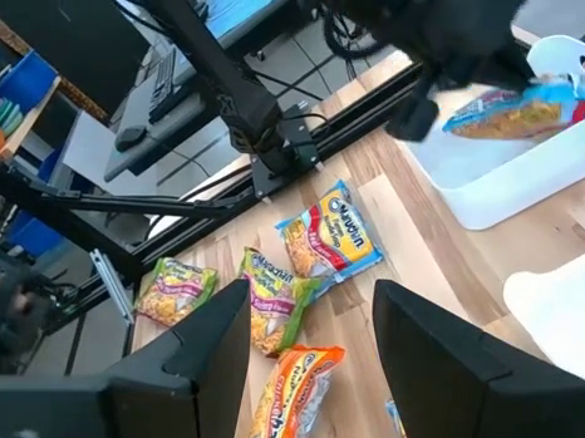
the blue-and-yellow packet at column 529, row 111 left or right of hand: right
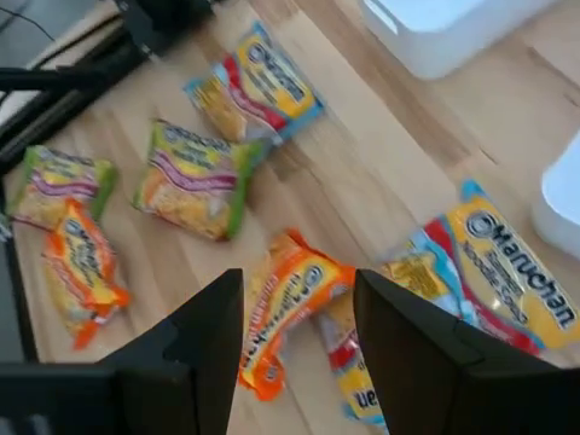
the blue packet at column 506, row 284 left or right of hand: right
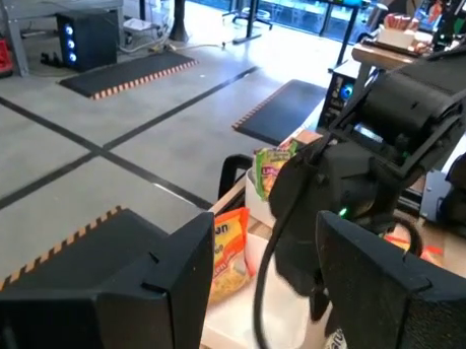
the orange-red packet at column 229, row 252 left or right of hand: left
